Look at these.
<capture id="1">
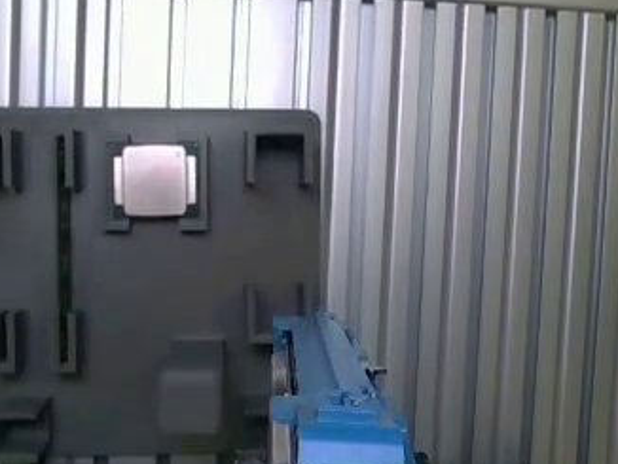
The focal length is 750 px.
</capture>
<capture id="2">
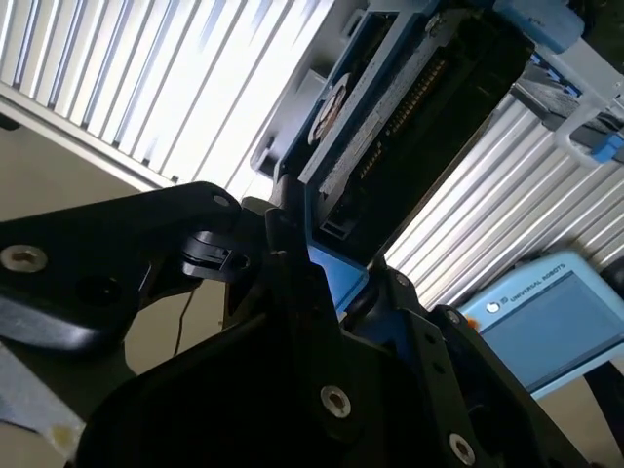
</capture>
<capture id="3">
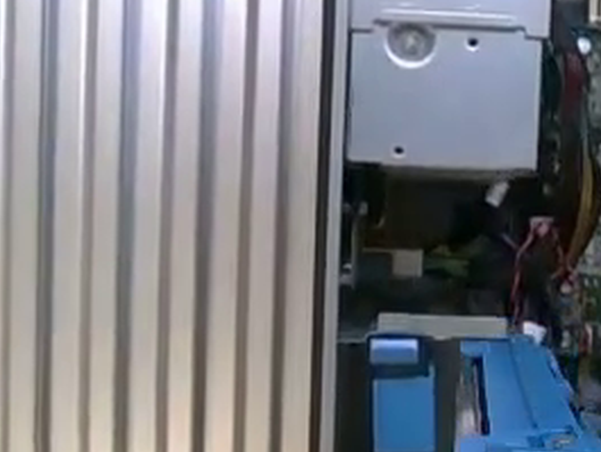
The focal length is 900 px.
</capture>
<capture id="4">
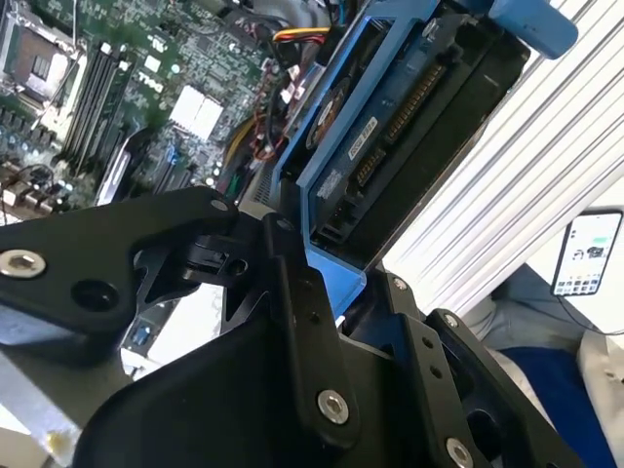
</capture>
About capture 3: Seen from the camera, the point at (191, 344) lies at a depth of 47 cm.
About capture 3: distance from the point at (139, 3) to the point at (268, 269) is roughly 15 cm
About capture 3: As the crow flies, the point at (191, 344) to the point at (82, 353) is 6 cm.
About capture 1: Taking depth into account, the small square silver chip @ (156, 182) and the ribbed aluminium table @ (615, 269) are 30 cm apart.
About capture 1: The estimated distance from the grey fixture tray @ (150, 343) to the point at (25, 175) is 13 cm.
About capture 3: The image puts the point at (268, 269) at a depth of 47 cm.
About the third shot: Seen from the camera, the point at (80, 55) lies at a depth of 48 cm.
